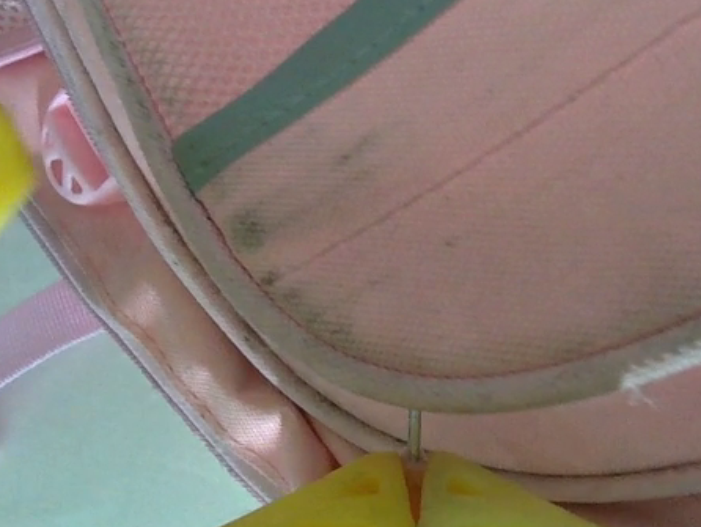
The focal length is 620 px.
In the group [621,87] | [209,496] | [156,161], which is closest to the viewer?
[621,87]

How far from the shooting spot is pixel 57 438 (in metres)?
0.209

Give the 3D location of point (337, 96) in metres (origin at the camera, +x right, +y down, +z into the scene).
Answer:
(-0.002, -0.028, 0.103)

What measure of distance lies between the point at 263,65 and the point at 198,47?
1.3 centimetres

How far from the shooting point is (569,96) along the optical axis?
9.3cm

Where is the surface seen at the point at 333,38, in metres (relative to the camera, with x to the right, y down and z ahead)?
(-0.003, -0.037, 0.103)

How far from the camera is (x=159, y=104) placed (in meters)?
0.113

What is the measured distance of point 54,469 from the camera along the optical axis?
21.0cm

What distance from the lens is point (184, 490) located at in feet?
0.645

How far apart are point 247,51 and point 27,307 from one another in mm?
146

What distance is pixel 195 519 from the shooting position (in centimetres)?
19.6

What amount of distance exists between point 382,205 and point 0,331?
0.554 ft

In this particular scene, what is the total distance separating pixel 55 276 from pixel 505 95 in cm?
16.8

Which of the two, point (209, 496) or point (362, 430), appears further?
point (209, 496)

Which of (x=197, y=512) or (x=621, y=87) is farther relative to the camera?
(x=197, y=512)

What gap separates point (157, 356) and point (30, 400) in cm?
9.9

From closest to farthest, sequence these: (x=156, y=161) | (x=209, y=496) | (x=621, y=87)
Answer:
(x=621, y=87)
(x=156, y=161)
(x=209, y=496)

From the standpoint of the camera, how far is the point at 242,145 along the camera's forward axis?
10.8 centimetres

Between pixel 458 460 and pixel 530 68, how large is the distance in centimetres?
6.1

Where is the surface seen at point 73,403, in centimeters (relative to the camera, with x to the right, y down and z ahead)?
(-9.0, 4.5, 20.8)

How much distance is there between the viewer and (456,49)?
0.320ft

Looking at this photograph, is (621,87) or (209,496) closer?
(621,87)

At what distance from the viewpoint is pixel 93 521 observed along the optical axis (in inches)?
8.10
